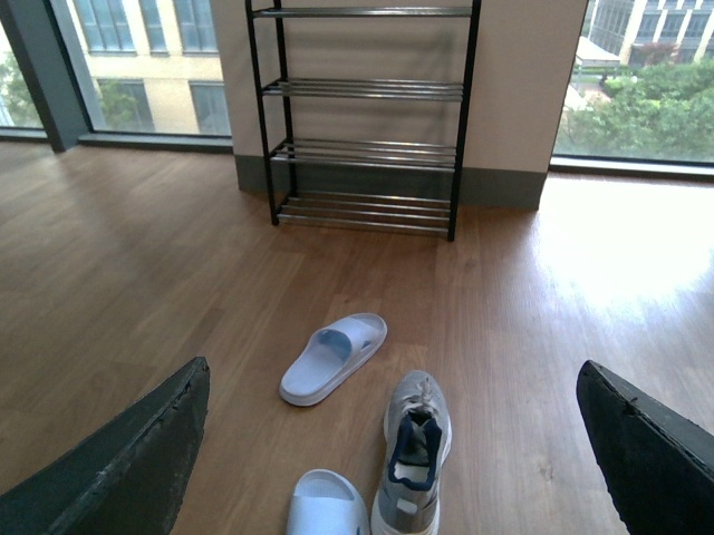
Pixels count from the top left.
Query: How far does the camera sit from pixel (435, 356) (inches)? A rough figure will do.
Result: 32
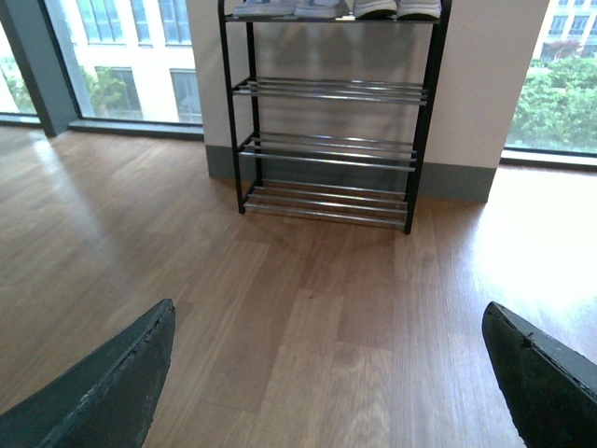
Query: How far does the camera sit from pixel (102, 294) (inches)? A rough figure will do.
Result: 32
